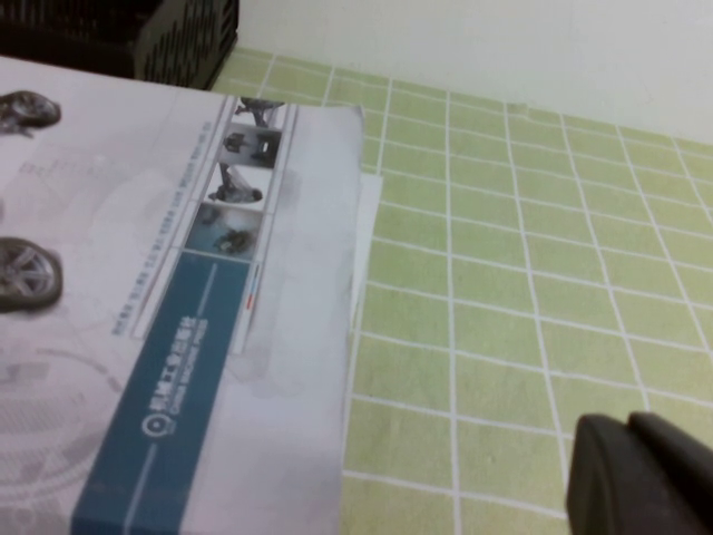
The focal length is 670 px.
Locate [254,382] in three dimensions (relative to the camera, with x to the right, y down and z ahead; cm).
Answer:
(-2.2, 2.5, 15.8)

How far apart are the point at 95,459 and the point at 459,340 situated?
207mm

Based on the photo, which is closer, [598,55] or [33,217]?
[33,217]

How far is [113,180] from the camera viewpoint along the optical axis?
0.678ft

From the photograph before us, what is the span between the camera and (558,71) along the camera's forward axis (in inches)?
19.41

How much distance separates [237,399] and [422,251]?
0.22 m

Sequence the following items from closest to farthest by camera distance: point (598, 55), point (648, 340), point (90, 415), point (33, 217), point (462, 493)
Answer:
point (90, 415) → point (33, 217) → point (462, 493) → point (648, 340) → point (598, 55)

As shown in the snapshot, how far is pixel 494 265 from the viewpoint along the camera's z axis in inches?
14.26

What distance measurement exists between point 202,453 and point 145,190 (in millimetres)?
96

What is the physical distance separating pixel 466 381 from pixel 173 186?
156 mm

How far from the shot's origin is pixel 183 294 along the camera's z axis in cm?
17.6

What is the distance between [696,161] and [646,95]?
0.199ft

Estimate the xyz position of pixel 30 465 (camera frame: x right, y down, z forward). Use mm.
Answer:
(-62, 37, 132)

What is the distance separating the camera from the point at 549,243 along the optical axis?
1.269ft

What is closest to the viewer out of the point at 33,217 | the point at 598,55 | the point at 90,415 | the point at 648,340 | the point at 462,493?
the point at 90,415

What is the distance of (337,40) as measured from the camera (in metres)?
0.49

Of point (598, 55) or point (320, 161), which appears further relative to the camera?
point (598, 55)

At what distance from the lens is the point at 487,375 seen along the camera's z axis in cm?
30.2

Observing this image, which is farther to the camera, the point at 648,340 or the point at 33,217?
the point at 648,340

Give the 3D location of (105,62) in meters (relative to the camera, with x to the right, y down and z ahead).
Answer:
(-0.097, -0.085, 0.271)

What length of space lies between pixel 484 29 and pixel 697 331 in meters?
0.25

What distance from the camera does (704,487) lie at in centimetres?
8.7

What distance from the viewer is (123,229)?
0.626 ft
